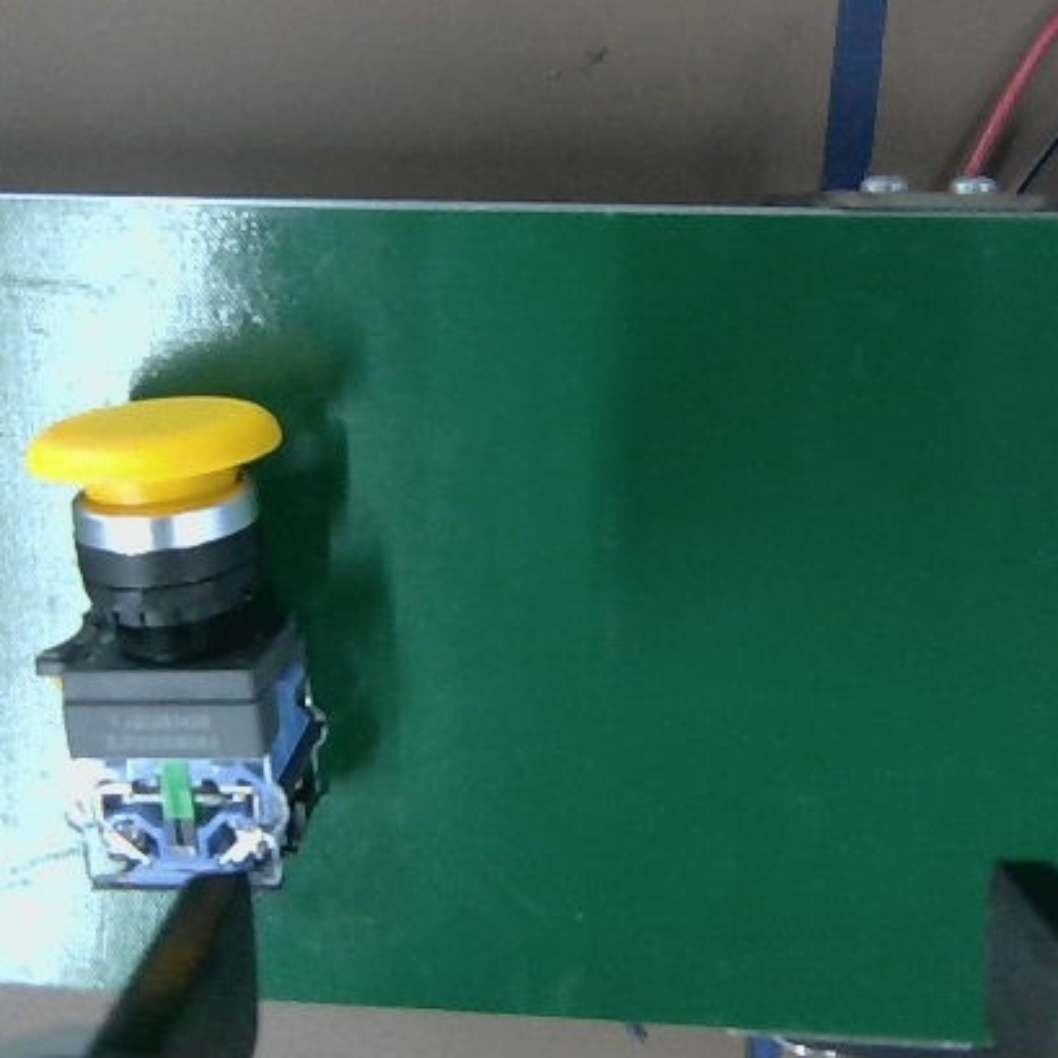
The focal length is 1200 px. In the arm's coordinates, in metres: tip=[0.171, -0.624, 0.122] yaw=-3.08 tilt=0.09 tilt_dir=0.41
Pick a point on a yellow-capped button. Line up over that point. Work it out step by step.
Yellow-capped button: pixel (172, 448)
Where the gripper would land: (617, 737)
Offset right in the image: about -0.067 m
Offset up in the image: about 0.057 m
Image right, in the arm's axes = (cos(yaw), sin(yaw)) = (cos(-3.08), sin(-3.08)) = (-0.998, -0.062)
Image up, in the arm's axes = (-sin(yaw), cos(yaw)) = (0.062, -0.998)
Move = offset right * image right + offset up * image up = -0.067 * (-0.998, -0.062) + 0.057 * (0.062, -0.998) = (0.070, -0.053) m
Target = tip + move = (0.171, -0.624) + (0.070, -0.053) = (0.241, -0.677) m
Distance to move = sqrt(0.070^2 + (-0.053)^2) = 0.088 m
Lined up before the move (within 0.02 m)? 0.088 >= 0.02, so no
